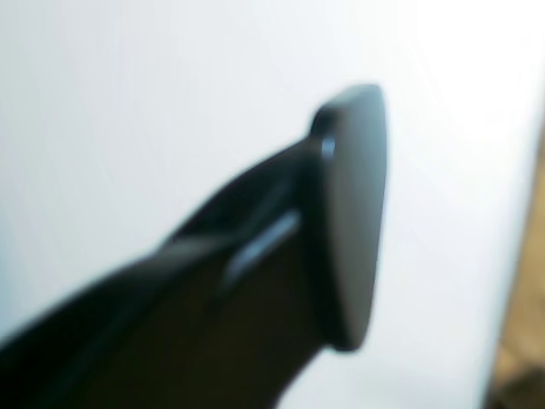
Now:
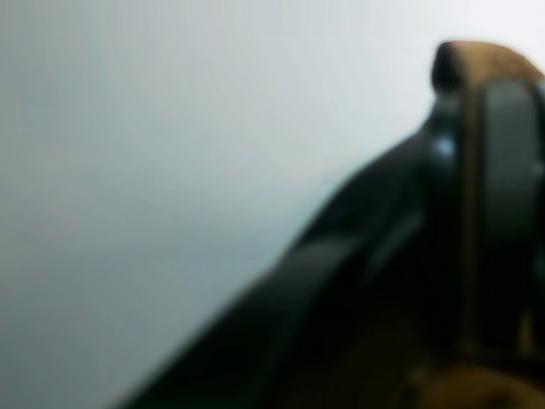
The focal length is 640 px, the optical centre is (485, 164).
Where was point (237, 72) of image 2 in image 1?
[443, 76]
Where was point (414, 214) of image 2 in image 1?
on the gripper
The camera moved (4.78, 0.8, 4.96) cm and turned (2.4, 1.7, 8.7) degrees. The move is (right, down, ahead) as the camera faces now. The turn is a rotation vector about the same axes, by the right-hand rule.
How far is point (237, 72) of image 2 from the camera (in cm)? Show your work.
Match in image 1: (443, 76)
Lens distortion: small
Without the rotation = (443, 76) rotated by (-2.4, -1.7, -8.7) degrees = (413, 112)
Parallax in x = 413 - 237 = 176 px
Pixels from centre = 413 - 485 = -72 px
Depth = (focal length · move right - pixels from centre · move ahead) / parallax = (640 · 4.78 - (-72) · 4.96) / 176 = (3059.2 - (-357.12)) / 176 = 3416.32 / 176 = 19.4 cm
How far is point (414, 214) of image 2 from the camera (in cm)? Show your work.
Match in image 1: it moves with the camera, so can't triangulate
Depth ≈ 9.2 cm
